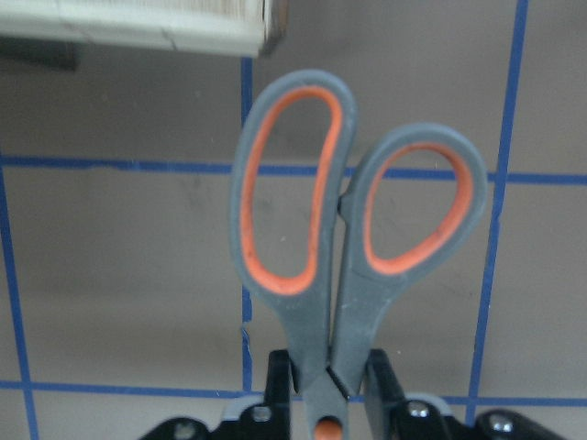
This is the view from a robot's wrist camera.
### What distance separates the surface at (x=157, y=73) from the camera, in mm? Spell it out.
Three hundred eighty-one millimetres

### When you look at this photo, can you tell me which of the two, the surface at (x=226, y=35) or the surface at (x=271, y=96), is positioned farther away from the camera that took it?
The surface at (x=226, y=35)

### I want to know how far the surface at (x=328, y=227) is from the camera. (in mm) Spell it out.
One hundred thirty-one millimetres

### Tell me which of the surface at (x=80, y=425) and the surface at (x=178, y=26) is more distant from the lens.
The surface at (x=80, y=425)

